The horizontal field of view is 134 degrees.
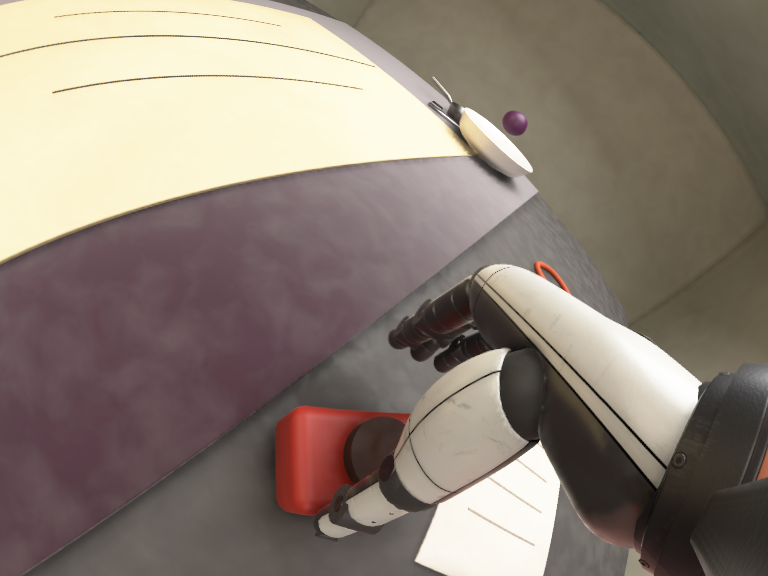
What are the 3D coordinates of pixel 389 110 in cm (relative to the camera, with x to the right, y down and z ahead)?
(1.4, -46.1, 76.6)

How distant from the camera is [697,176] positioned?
2.090 m

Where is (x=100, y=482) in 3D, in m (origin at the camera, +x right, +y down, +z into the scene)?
(-0.185, 0.127, 0.129)

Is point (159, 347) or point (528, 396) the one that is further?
point (159, 347)

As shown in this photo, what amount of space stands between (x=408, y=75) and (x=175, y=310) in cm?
144.6

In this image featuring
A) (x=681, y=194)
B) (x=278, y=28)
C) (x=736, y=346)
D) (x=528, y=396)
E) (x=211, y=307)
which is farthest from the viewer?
(x=681, y=194)

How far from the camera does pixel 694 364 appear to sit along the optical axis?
5.615 feet

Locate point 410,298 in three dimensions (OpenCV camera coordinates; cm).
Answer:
(3.5, 1.4, 43.2)

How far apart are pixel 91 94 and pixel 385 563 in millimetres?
648

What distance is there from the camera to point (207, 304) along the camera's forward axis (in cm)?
25.1

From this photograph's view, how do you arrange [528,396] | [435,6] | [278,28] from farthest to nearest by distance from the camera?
[435,6] > [278,28] > [528,396]

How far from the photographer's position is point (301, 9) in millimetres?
1178

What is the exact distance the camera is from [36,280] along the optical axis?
0.518 ft

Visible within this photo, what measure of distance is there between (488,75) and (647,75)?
176.9cm

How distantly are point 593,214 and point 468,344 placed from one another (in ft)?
11.643

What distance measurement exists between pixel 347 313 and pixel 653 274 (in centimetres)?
383.1

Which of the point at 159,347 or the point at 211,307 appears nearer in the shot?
the point at 159,347

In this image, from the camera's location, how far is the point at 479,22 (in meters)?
2.722

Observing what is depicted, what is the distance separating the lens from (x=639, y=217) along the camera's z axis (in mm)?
2645

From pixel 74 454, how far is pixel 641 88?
400.6cm

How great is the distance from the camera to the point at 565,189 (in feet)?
9.926

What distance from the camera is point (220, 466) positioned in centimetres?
20.1

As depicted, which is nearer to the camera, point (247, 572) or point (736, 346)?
point (247, 572)
